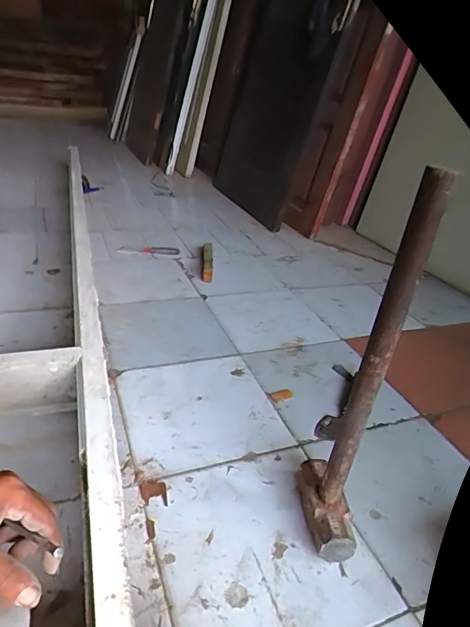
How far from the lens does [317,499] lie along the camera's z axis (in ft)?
2.24

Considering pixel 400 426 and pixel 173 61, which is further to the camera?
pixel 173 61

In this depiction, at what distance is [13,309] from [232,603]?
3.025ft

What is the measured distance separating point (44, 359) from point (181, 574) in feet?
1.42

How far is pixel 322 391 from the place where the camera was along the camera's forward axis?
100.2cm

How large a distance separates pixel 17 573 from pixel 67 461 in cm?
44.3

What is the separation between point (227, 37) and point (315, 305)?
5.390ft

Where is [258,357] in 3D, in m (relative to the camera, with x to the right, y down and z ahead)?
(0.059, 0.110, 1.100)

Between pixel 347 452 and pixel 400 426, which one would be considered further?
pixel 400 426

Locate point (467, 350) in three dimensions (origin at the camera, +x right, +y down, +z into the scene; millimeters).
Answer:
(670, 107, 1252)

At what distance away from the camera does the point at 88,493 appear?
558 millimetres

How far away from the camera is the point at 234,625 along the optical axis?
1.859 ft

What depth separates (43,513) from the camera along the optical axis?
373 mm

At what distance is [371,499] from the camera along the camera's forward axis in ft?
2.51

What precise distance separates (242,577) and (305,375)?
0.51 metres

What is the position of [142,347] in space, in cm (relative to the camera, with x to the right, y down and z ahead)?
(-23.4, 8.6, 110.4)

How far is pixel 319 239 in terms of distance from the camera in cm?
188.2

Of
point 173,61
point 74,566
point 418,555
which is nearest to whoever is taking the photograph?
point 74,566

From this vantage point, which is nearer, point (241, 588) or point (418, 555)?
point (241, 588)

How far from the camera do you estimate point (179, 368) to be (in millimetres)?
1021

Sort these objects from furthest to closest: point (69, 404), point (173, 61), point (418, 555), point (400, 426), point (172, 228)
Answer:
point (173, 61)
point (172, 228)
point (400, 426)
point (69, 404)
point (418, 555)

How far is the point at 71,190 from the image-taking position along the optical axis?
1789 mm

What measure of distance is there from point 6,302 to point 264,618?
101.4 cm
